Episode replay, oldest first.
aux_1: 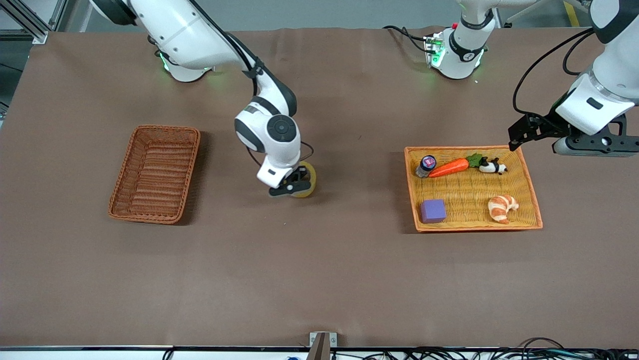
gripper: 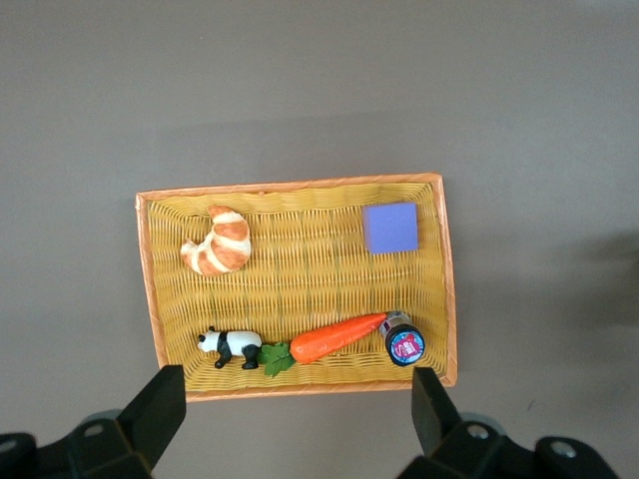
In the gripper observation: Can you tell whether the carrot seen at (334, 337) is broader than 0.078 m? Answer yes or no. No
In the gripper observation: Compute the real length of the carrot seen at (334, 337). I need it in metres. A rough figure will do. Around 0.13 m long.
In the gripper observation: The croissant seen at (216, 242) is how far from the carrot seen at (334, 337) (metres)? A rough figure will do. My estimate is 0.21 m.
